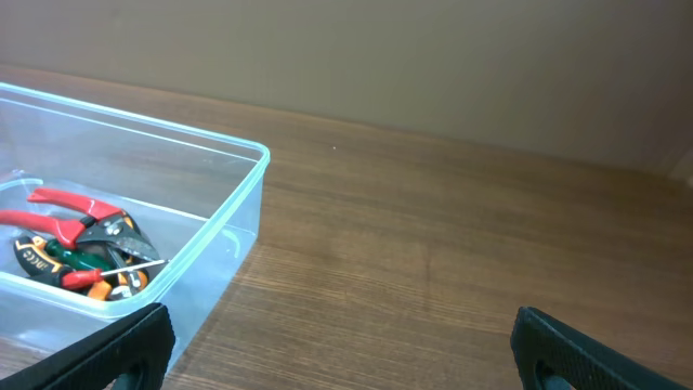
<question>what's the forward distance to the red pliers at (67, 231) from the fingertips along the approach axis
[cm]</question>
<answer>Approx. 17.2 cm</answer>
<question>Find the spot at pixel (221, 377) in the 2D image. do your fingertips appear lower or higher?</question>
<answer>Higher</answer>
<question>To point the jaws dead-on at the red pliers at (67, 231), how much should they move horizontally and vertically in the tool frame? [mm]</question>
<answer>Left 226 mm and down 75 mm</answer>
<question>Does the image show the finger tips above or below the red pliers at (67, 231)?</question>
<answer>Below</answer>
